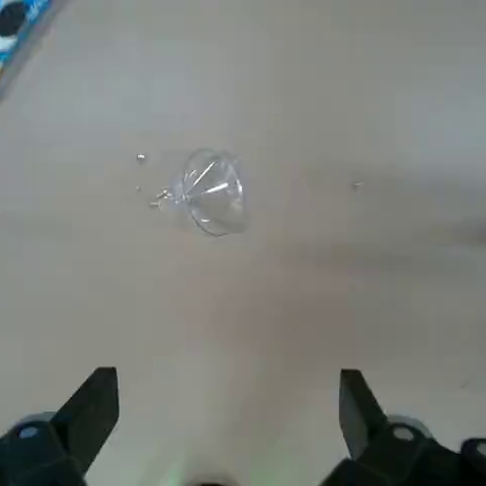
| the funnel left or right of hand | left |
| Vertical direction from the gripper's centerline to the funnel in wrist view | up |
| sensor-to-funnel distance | 0.554 meters |
